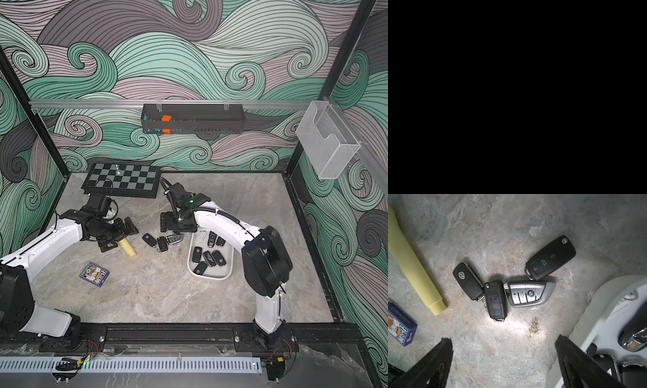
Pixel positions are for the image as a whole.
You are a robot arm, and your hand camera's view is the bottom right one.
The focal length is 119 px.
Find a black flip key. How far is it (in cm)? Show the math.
Position in the image: (550, 258)
Edges: (541, 249), (556, 269)
Size in the image = √((556 - 541)² + (269 - 249)²) = 25 px
Actual size ≈ 3.4 cm
Depth = focal length · actual size / size in the image = 119 · 3.4 / 25 = 16.2 cm
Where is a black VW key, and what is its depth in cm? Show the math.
Position in the image: (467, 281)
Edges: (457, 265), (481, 298)
Size in the image = √((481 - 457)² + (298 - 265)²) = 41 px
Actual size ≈ 6.9 cm
Depth = focal length · actual size / size in the image = 119 · 6.9 / 41 = 20.0 cm
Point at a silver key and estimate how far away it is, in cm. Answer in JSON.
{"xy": [528, 293], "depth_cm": 18.3}
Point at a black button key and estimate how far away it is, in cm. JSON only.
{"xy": [495, 300], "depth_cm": 19.8}
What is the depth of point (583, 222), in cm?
16.4
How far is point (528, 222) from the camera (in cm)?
18.2
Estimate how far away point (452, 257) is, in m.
0.224
